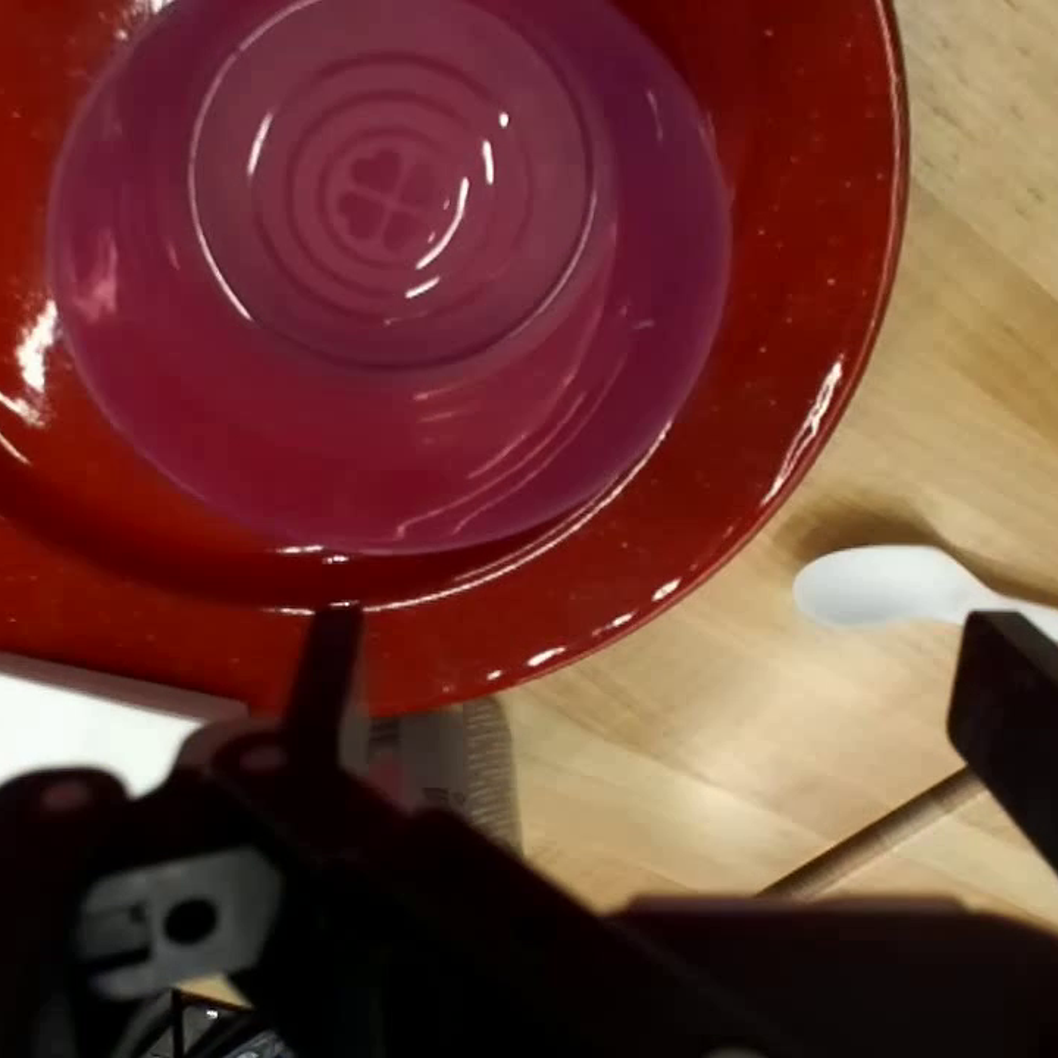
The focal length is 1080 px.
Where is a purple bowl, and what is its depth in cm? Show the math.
Position in the image: (388, 279)
Endpoints: (47, 280), (725, 280)
Apparent size = 725 - 47 = 678 px
Real size: about 14.4 cm
Distance = focal length * real size / apparent size = 1080 * 14.4 / 678 = 22.9 cm
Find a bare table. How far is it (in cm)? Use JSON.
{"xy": [741, 735], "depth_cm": 35.5}
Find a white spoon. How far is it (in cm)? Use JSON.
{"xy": [889, 585], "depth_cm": 30.0}
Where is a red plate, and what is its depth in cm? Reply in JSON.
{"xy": [814, 219], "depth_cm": 21.0}
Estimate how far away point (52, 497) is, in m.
0.27
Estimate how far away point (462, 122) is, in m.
0.21
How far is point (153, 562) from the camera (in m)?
0.28
